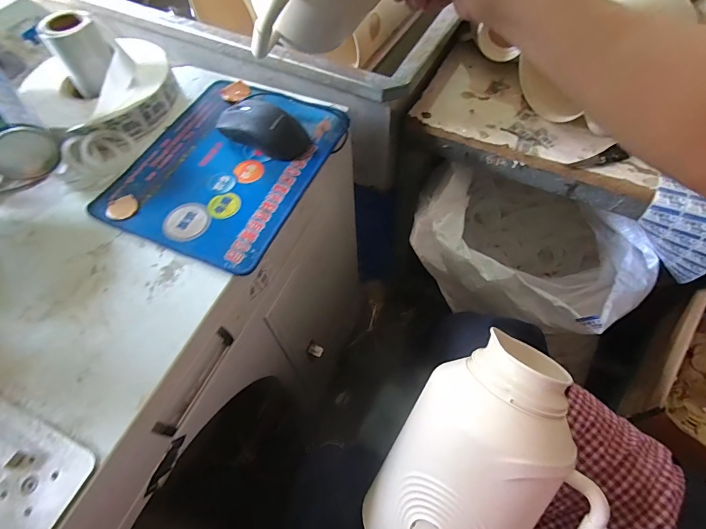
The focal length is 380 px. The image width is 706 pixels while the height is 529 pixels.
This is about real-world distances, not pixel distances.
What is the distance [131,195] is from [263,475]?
753mm

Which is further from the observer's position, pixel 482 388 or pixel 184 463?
pixel 184 463

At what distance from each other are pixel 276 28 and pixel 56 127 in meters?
0.278

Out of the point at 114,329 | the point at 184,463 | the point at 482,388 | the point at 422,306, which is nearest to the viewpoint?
the point at 482,388

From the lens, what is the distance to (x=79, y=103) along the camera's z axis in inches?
19.11

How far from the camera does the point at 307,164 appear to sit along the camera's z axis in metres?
0.451

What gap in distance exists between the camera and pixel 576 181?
52.4 cm

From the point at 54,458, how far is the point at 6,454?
0.033 meters

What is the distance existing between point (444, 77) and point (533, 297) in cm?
38.0

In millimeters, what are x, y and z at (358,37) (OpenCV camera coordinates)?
(8, -321, 543)

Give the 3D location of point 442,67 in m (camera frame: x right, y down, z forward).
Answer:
(0.150, -0.328, 0.639)

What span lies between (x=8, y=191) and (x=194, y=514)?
642 mm

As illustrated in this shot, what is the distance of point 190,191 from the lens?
1.421 feet

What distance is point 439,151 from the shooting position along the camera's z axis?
1.963 ft

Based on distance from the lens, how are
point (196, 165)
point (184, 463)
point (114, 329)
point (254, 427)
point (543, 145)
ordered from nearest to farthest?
point (114, 329)
point (196, 165)
point (543, 145)
point (184, 463)
point (254, 427)

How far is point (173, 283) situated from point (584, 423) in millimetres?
456

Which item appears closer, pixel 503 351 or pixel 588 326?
pixel 503 351

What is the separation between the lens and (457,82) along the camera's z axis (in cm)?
62.0

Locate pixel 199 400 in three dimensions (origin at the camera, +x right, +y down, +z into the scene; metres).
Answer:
(-0.162, 0.144, 0.407)

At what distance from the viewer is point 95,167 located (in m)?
0.440

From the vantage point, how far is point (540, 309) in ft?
1.962

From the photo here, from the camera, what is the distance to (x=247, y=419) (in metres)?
0.925

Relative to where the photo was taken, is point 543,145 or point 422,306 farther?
point 422,306
